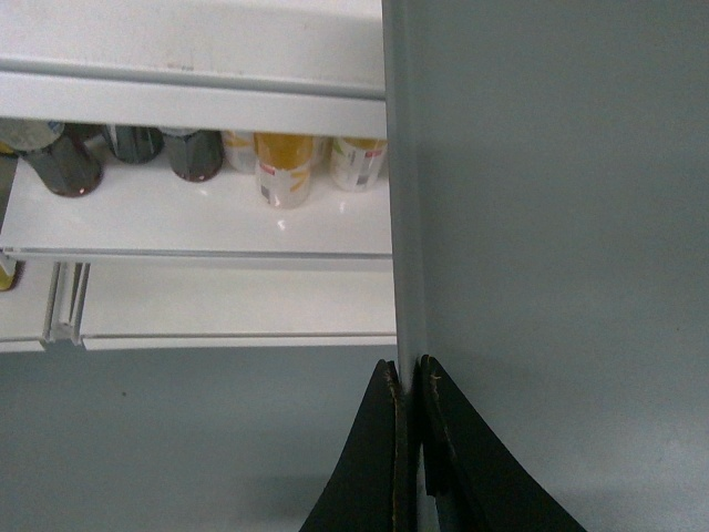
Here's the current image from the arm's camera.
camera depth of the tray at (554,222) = 5 inches
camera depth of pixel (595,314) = 4 inches
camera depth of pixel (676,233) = 5 inches
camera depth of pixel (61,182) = 19 inches
